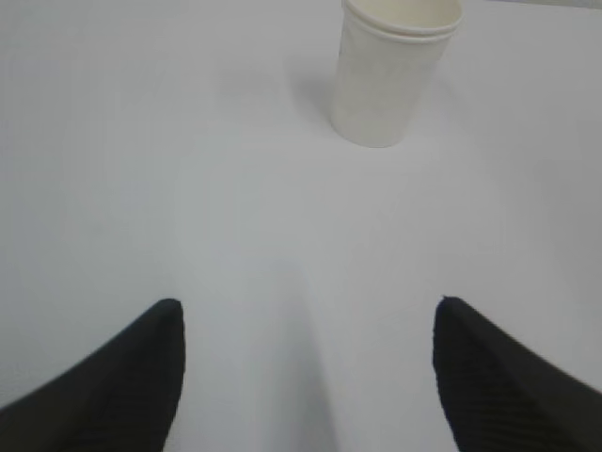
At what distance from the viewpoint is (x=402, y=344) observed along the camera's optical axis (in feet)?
0.692

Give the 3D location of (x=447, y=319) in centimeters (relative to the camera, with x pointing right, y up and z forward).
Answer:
(3.5, -2.6, 11.0)

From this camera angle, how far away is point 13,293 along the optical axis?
20.0 centimetres

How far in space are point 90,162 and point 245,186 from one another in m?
0.086

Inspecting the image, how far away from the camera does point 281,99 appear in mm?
330

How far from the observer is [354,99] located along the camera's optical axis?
28.8 cm

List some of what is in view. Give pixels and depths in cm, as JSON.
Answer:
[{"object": "paper cup", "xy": [395, 71], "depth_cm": 26.2}]

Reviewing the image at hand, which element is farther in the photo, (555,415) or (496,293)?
(496,293)

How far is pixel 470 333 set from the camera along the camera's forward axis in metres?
0.097

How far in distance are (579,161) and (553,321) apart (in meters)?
0.152

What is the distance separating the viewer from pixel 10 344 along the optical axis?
18.5cm

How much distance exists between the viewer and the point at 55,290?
0.204 meters

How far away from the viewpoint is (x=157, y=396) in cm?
9.8

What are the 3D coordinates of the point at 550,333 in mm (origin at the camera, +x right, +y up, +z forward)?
(121, -60, 227)

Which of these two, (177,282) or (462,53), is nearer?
(177,282)

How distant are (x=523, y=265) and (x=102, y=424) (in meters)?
0.237

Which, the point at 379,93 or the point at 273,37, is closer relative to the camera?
the point at 379,93
